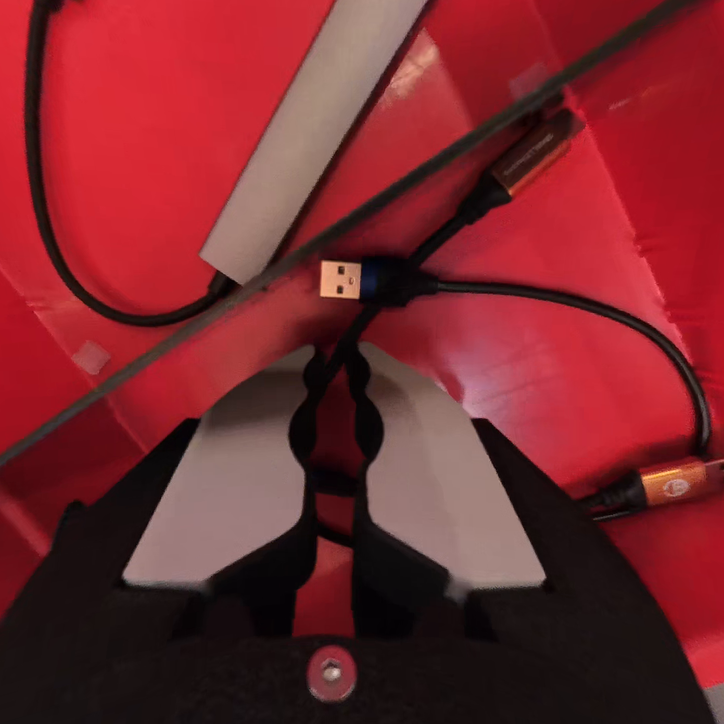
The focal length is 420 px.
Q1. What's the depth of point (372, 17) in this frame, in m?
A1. About 0.113 m

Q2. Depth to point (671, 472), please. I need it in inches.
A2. About 5.6 in

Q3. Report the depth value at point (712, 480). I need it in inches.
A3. About 5.5 in

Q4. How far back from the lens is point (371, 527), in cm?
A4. About 6.9 cm

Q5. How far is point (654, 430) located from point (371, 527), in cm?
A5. About 12.5 cm

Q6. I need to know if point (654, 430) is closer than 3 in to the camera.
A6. No

